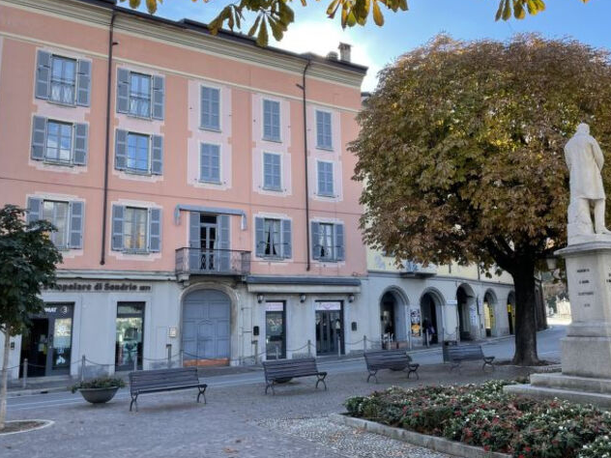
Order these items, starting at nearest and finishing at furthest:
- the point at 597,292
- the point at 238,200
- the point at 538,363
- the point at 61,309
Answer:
the point at 597,292
the point at 538,363
the point at 61,309
the point at 238,200

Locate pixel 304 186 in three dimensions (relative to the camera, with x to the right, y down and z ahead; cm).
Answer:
(-7, -219, 3022)

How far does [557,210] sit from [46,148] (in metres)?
19.5

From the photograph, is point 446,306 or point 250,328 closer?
point 250,328

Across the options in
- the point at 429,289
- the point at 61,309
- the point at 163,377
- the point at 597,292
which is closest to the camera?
the point at 597,292

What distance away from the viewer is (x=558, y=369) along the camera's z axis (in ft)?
48.4

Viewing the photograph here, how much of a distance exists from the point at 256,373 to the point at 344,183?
490 inches

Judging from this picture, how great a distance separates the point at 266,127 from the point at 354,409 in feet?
69.2

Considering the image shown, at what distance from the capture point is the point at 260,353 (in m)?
27.6

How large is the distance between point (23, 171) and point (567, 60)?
20.0 m

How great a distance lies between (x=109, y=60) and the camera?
84.4 feet

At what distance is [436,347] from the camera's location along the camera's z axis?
111 ft

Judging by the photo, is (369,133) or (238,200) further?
(238,200)

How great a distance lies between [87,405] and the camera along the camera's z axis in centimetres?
1494

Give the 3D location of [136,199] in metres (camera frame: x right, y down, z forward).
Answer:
(-7.36, -1.29, 25.51)

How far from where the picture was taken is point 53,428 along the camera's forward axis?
11.5 metres

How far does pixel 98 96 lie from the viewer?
2529 centimetres

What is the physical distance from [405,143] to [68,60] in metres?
15.6

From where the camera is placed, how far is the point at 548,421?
7174 mm

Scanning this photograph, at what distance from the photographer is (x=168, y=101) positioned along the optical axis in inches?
1066

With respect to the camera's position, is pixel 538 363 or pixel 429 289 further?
pixel 429 289

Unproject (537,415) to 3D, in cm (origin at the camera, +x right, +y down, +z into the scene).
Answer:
(294, 237, 743)

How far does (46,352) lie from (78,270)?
11.1 feet
